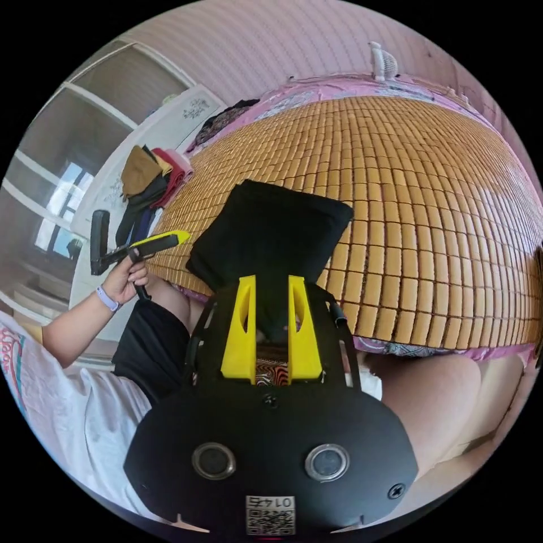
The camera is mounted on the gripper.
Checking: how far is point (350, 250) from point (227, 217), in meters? ~0.258 meters
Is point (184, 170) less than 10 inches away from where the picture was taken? no
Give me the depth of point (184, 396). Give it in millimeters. ~44 millimeters
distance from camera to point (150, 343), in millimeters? ~268 millimeters
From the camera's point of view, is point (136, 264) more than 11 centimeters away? yes
